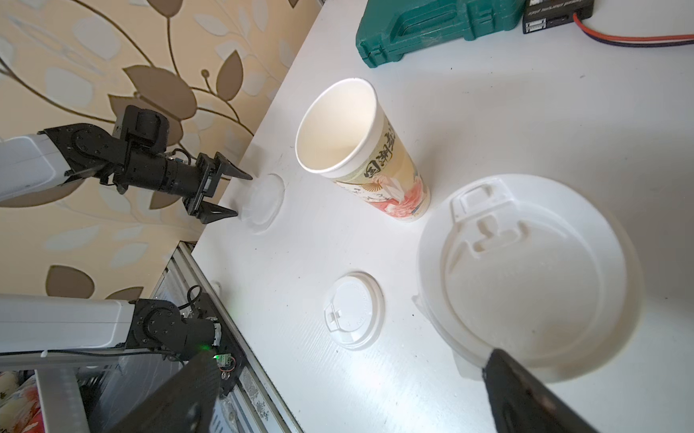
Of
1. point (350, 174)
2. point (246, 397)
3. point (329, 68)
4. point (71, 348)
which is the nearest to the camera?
point (350, 174)

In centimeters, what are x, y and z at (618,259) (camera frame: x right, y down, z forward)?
(10.1, 1.5, 9.9)

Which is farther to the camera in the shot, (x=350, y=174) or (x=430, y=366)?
(x=430, y=366)

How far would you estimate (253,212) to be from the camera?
559 mm

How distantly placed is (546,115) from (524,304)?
27.6cm

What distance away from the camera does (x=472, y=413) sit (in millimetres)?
252

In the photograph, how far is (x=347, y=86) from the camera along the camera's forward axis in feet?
0.784

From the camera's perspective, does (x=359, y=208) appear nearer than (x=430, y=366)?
No

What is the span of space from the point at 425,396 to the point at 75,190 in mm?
735

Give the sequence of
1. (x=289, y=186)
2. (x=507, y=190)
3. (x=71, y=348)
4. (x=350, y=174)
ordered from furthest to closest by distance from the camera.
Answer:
(x=289, y=186) → (x=71, y=348) → (x=350, y=174) → (x=507, y=190)

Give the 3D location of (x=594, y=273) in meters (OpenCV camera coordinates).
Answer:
(0.095, 0.020, 0.103)

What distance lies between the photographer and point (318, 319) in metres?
0.386

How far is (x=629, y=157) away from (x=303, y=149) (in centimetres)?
30.2

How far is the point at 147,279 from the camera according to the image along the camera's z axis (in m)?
0.708

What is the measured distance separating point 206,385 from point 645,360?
0.988 ft

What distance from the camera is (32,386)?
634mm

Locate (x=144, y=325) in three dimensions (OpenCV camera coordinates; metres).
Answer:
(-0.299, 0.150, 0.397)

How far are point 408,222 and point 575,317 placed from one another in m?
0.251

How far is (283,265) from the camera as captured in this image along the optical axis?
18.11 inches

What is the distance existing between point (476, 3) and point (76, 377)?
115.9cm

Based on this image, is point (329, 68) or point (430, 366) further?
point (329, 68)

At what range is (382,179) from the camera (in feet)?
0.827

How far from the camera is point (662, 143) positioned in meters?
0.236
